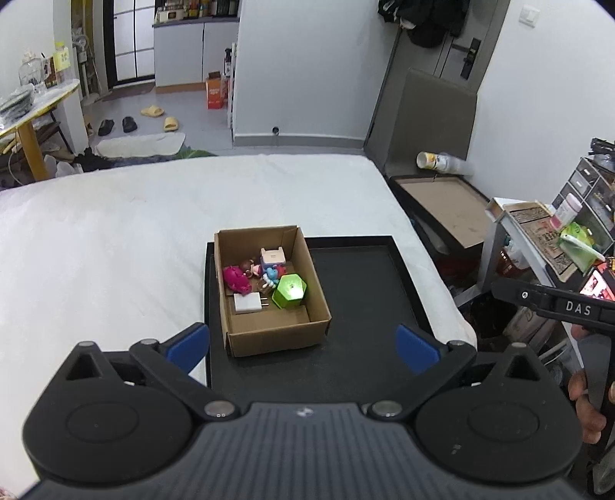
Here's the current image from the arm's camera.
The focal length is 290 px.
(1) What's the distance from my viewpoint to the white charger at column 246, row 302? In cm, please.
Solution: 47.7
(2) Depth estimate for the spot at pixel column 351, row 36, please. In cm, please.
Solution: 125.3
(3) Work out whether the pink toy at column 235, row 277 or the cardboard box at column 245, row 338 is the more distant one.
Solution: pink toy
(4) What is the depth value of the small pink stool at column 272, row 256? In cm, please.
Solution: 51.5
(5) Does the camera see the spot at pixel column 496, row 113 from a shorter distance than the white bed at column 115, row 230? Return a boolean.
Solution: False
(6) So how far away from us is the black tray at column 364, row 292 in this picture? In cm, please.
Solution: 55.5
